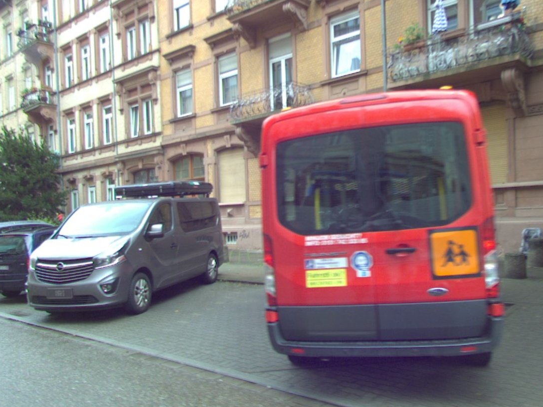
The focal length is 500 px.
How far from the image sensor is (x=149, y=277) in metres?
8.58

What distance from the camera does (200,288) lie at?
10.8 m

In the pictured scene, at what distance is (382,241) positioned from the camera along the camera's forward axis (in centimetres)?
395

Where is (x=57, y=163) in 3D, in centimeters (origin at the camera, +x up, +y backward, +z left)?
(210, -2685, 1151)

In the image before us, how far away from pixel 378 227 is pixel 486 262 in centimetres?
85

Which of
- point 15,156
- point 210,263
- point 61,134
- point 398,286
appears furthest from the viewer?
point 61,134

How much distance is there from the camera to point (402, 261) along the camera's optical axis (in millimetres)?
3906

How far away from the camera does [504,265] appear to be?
152 inches

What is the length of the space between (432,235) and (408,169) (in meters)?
0.55

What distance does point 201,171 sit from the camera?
69.8ft

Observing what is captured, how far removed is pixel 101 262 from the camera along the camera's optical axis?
7564mm

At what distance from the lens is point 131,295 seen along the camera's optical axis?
797 cm

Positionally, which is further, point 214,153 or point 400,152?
point 214,153

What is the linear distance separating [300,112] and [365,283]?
1486mm

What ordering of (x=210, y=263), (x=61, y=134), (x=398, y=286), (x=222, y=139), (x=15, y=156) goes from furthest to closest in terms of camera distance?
(x=61, y=134) > (x=15, y=156) > (x=222, y=139) > (x=210, y=263) > (x=398, y=286)

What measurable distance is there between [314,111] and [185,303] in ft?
19.1

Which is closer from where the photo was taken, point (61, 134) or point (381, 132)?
point (381, 132)

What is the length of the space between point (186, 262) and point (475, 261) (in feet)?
22.4

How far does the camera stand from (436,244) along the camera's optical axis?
3.89 metres

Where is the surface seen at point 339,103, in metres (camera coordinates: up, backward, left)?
(0.80, -4.13, -0.56)

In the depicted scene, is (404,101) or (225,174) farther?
(225,174)

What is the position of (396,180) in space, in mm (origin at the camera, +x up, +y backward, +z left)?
(178, -3974, -993)

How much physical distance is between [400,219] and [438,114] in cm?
85
